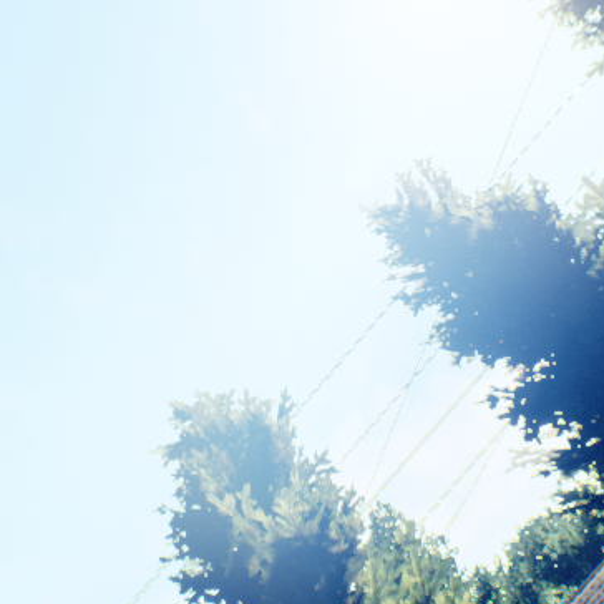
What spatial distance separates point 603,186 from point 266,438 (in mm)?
6214

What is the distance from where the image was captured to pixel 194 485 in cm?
885

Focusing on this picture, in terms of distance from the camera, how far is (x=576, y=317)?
6.20m

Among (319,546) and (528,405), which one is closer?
(528,405)

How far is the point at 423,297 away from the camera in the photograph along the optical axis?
832 cm

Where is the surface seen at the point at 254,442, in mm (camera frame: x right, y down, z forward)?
(-777, 2218, 8997)

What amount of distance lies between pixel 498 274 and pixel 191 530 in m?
5.93

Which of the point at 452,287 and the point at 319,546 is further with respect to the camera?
the point at 452,287

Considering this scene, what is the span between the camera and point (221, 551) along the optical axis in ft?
25.7

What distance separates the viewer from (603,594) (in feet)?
86.2

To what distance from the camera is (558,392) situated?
6.50 m

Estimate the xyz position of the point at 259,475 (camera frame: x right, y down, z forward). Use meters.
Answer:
(-0.72, 2.85, 9.39)

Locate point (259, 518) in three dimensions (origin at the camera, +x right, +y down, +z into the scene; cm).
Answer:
(-57, 281, 745)

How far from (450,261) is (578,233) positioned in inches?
76.3

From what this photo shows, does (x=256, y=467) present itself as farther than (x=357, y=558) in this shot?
Yes

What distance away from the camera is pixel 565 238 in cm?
677

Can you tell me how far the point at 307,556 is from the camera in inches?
311

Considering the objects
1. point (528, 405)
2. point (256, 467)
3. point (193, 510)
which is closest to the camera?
point (528, 405)

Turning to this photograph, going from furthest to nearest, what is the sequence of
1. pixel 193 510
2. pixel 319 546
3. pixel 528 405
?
pixel 193 510
pixel 319 546
pixel 528 405

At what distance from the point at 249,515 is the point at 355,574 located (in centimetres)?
197

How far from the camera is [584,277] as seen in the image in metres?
6.17

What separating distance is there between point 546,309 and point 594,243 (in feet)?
3.42

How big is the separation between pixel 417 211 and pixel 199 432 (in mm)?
5533
